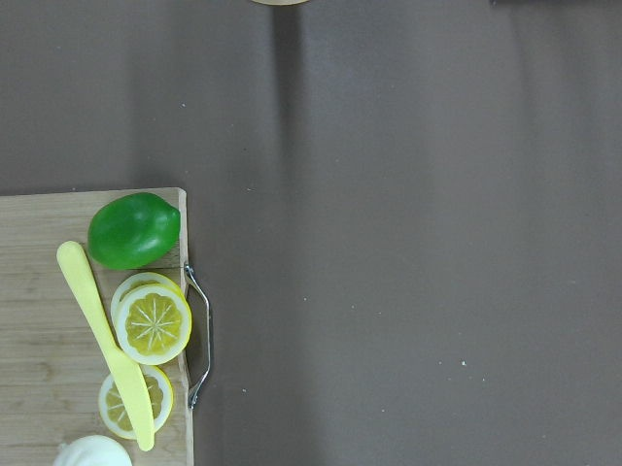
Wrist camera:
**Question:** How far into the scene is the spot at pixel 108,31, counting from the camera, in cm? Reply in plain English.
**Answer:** From the viewpoint of this photo, the spot at pixel 108,31 is 38.9 centimeters away.

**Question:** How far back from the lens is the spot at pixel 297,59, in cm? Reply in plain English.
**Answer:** The distance from the camera to the spot at pixel 297,59 is 37.9 centimeters.

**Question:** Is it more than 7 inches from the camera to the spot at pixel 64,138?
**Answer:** Yes

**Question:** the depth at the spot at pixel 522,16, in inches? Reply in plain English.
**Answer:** Relative to the camera, the spot at pixel 522,16 sits at a depth of 14.6 inches.

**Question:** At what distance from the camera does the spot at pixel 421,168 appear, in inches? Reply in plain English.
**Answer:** The spot at pixel 421,168 appears at a camera distance of 14.5 inches.

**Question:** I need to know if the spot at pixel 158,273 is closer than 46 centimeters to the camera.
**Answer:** Yes

